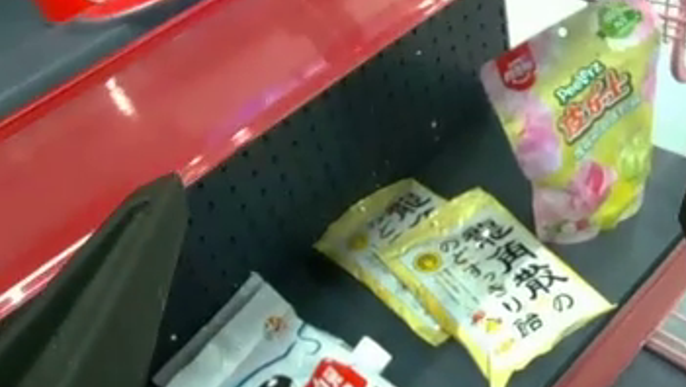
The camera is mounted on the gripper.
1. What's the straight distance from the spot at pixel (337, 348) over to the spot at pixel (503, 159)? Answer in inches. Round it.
around 12 in
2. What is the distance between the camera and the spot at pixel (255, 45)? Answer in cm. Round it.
around 20 cm
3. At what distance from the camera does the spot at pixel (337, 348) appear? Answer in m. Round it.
around 0.54 m
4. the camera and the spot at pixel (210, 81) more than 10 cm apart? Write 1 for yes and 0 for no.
1
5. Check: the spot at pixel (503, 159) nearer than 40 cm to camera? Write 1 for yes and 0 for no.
0
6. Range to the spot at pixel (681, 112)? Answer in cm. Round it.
around 129 cm
